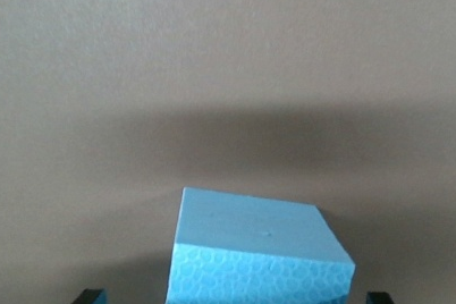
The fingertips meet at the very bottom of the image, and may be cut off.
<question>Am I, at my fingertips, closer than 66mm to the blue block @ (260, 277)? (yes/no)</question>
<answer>Yes.</answer>
